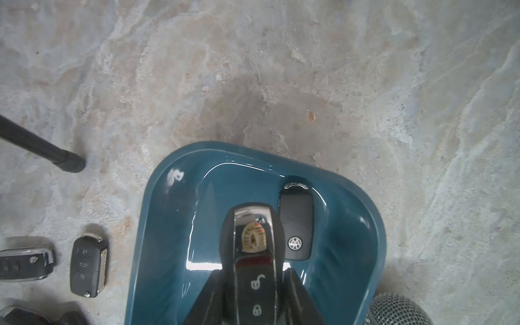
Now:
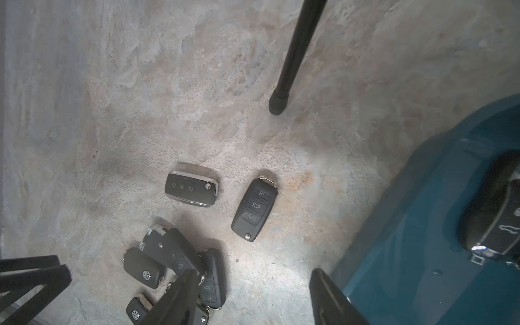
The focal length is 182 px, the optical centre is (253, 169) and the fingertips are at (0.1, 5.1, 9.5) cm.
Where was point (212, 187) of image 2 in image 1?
[39, 258]
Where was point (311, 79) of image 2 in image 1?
[100, 130]
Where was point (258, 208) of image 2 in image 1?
[86, 266]
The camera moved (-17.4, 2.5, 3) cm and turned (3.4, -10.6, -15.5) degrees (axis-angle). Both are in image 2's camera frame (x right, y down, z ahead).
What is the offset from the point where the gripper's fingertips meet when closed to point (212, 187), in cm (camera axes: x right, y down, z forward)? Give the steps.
Same point in image 1: (39, 258)
Lens distortion: small
Corrected for the turn = (39, 258) rotated by (-3.4, 10.6, 15.5) degrees = (89, 207)
Disparity in x = 89 - 212 = -123 px
Pixels from centre = 89 - 253 = -164 px
Depth = (focal length * move right - pixels from centre * move ahead) / disparity = (182 * (-17.4) - (-164) * 3) / (-123) = (-3166.8 - (-492)) / (-123) = -2674.8 / (-123) = 21.7 cm
Right of the camera ~ -4.9 cm
Down from the camera ~ 1.9 cm
From the fingertips = (right, down, depth) - fingertips = (-4.9, 1.9, 21.7) - (0.1, 5.1, 9.5) = (-5.0, -3.2, 12.2) cm
Between the fingers? no
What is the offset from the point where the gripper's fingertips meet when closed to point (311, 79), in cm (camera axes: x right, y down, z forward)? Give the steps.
Same point in image 1: (100, 130)
Lens distortion: small
Corrected for the turn = (100, 130) rotated by (-3.4, 10.6, 15.5) degrees = (164, 115)
Disparity in x = 164 - 311 = -147 px
Pixels from centre = 164 - 253 = -89 px
Depth = (focal length * move right - pixels from centre * move ahead) / disparity = (182 * (-17.4) - (-89) * 3) / (-147) = (-3166.8 - (-267)) / (-147) = -2899.8 / (-147) = 19.7 cm
Right of the camera ~ 6.3 cm
Down from the camera ~ -9.1 cm
From the fingertips = (right, down, depth) - fingertips = (6.3, -9.1, 19.7) - (0.1, 5.1, 9.5) = (6.2, -14.2, 10.2) cm
Between the fingers? no
